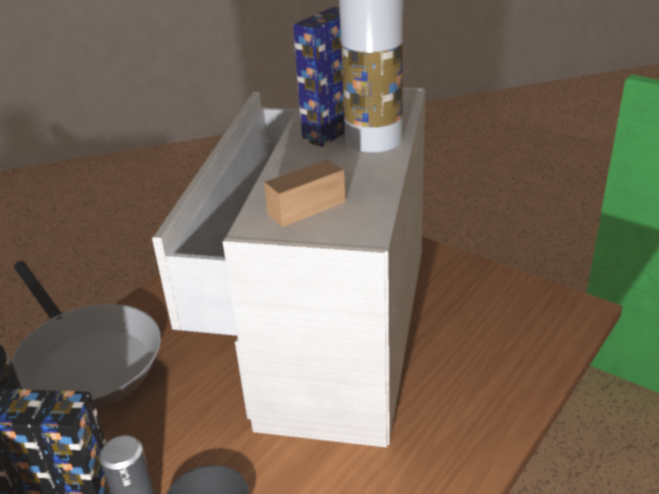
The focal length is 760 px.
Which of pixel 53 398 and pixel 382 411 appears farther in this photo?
pixel 382 411

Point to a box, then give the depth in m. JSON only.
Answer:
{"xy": [320, 76], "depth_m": 1.090}

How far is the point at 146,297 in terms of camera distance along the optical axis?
1.437 m

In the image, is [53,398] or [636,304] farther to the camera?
[636,304]

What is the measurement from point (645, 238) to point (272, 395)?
1.340 meters

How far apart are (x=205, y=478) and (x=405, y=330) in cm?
40.0

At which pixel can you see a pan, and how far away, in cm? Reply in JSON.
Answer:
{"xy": [85, 348], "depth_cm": 132.1}

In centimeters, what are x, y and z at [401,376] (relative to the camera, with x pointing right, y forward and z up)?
(11.7, 123.1, -21.1)

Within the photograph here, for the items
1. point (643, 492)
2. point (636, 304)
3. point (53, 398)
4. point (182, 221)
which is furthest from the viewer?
point (636, 304)

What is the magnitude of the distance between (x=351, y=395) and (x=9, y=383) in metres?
0.496

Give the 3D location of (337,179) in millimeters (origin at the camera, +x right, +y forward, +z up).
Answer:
(10, 988, 88)

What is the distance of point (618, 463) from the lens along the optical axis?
2.047 metres

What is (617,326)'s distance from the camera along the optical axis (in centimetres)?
222.0

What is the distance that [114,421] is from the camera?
3.882ft

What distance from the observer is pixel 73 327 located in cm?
134.4

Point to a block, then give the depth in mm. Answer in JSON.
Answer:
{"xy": [305, 192], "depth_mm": 968}

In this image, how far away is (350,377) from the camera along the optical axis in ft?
3.425

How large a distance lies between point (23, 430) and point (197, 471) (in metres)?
0.251

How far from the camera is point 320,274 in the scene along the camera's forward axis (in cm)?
95.1

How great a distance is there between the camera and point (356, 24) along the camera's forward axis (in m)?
1.026
